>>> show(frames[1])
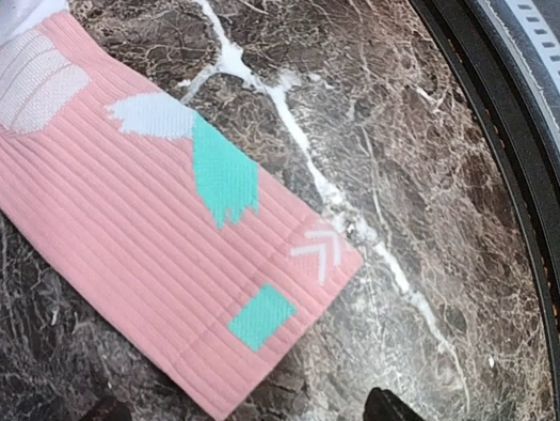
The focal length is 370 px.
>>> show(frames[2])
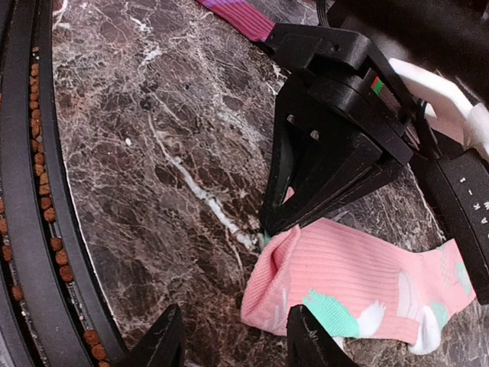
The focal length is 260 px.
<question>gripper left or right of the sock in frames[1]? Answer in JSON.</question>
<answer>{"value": "right"}</answer>
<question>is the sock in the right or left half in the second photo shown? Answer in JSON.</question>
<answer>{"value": "right"}</answer>
